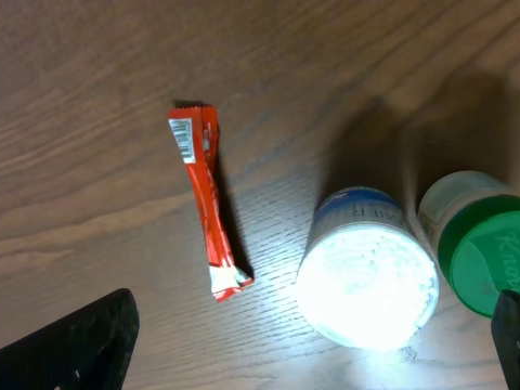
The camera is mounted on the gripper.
Q1. What's the forward offset of the red sachet at 195,119 from the fingertips along the tool axis?
Options: 5.5 cm | 9.8 cm | 17.5 cm
A1. 17.5 cm

Q2. In camera terms, does the TCP go up or down to point at the red sachet at 195,119?
Options: up | down
A2. up

Q3. quick check: the red sachet at 195,119 left or right of the tool tip
Options: left | right
A3. left

